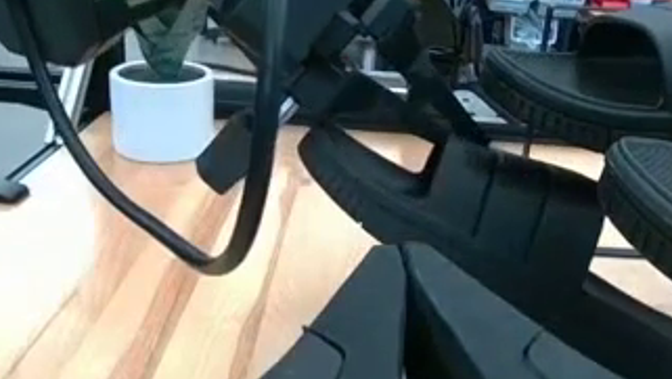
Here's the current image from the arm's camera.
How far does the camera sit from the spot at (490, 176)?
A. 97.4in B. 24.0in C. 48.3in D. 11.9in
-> D. 11.9in
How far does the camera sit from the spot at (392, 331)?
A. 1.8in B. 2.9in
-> B. 2.9in
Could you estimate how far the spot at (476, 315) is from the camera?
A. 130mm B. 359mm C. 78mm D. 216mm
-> C. 78mm
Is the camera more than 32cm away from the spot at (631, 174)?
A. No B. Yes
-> A. No
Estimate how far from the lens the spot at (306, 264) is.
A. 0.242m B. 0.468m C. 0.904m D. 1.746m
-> B. 0.468m
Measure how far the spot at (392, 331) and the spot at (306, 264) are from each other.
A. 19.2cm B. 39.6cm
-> B. 39.6cm
